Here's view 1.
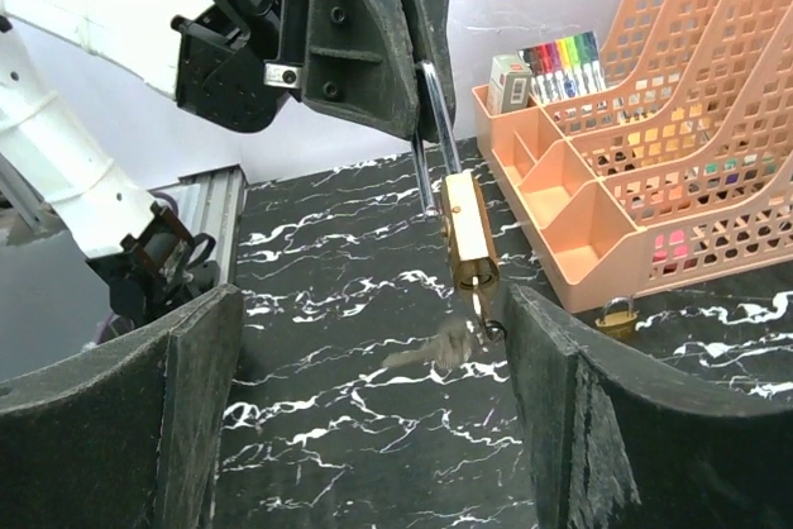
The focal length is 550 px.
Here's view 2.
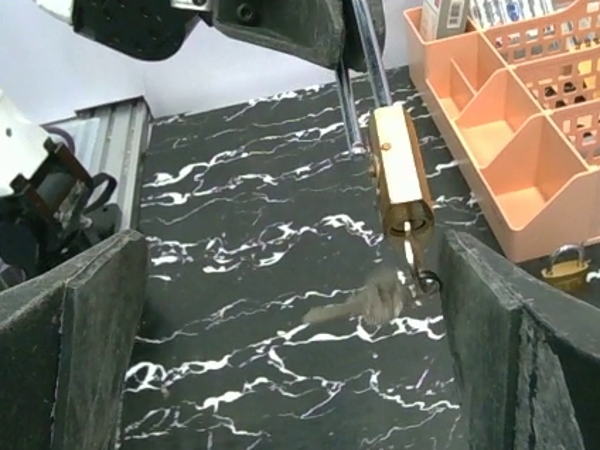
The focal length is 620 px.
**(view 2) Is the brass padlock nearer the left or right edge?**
Right

